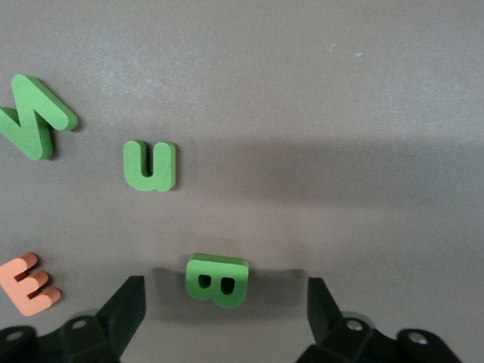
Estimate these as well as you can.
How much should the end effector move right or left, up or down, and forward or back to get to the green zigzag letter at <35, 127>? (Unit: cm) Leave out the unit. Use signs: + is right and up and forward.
[-8.9, +9.1, -1.9]

